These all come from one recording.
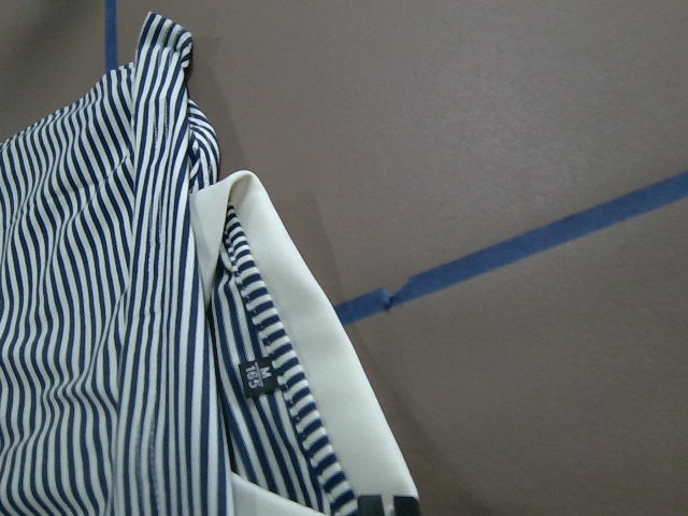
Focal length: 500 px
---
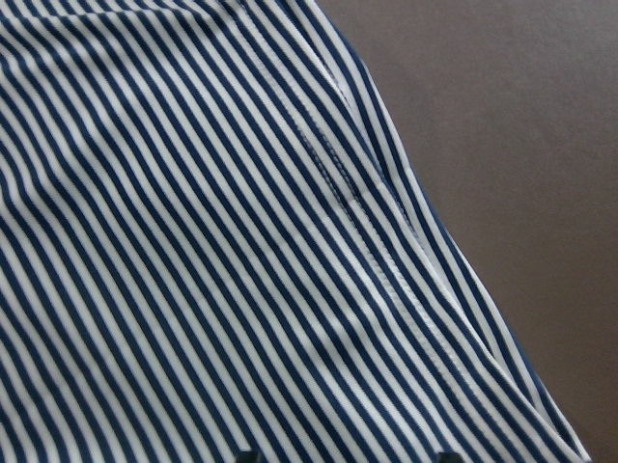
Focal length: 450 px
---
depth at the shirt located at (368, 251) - 7 in
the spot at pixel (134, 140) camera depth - 7 in
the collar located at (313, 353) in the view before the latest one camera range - 8 in
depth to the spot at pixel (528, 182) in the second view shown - 7 in
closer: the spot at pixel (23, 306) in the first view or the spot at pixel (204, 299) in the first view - the spot at pixel (204, 299) in the first view
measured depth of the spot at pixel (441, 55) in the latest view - 8 in
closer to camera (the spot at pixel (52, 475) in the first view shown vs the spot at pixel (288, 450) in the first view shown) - the spot at pixel (288, 450) in the first view shown
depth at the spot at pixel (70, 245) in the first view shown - 11 in
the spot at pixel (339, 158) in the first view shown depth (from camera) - 10 in
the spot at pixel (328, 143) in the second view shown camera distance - 7 in
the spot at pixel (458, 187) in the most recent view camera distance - 7 in
